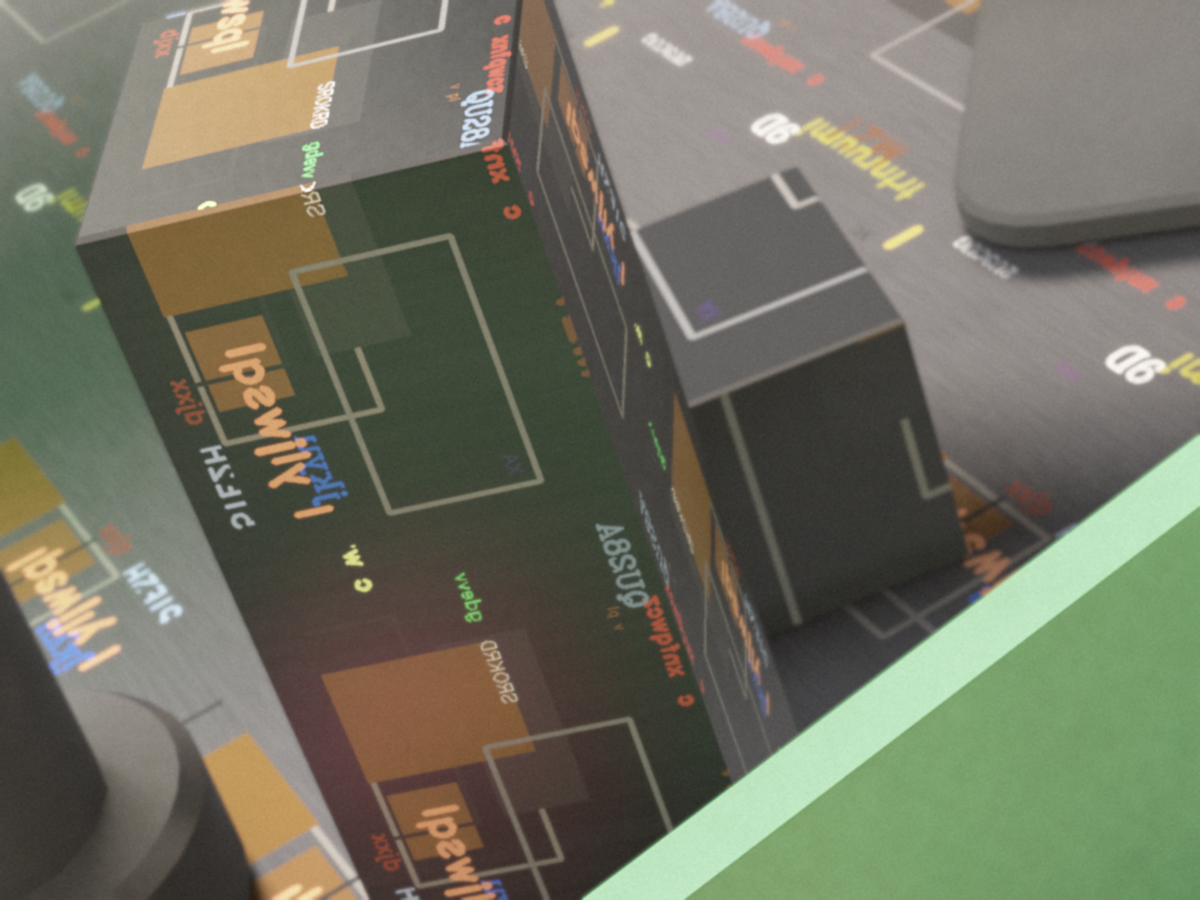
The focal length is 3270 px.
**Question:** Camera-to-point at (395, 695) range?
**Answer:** 53.6 centimeters

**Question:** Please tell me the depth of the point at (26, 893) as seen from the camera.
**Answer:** 63.8 centimeters

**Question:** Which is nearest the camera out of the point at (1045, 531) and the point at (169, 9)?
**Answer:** The point at (1045, 531)

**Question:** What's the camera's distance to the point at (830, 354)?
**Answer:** 66.0 centimeters

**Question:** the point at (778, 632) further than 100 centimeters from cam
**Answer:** No

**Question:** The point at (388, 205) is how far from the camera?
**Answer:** 48.1 centimeters

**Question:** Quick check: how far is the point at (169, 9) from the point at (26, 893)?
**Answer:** 44.9 centimeters

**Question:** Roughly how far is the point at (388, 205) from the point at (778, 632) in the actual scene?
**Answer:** 23.6 centimeters

